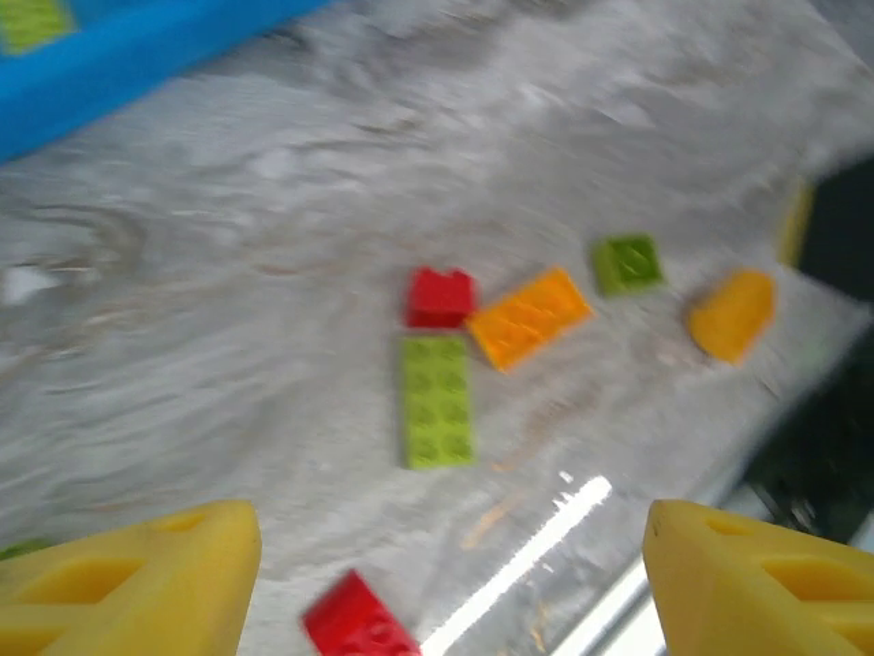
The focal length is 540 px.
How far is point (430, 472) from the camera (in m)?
0.27
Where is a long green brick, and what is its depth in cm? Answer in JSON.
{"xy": [437, 401], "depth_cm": 26.1}
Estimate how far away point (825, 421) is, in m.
0.32
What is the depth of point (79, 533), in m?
0.23
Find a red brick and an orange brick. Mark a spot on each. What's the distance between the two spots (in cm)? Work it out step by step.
Red brick: at (440, 295), depth ~ 26.2 cm
Orange brick: at (527, 317), depth ~ 28.2 cm
Offset in the image plane ~ 4.7 cm
Depth offset = 28.2 - 26.2 = 2.0 cm
Straight-line distance = sqrt(offset in the image plane**2 + depth offset**2) = sqrt(4.7**2 + 2.0**2) = 5.1 cm
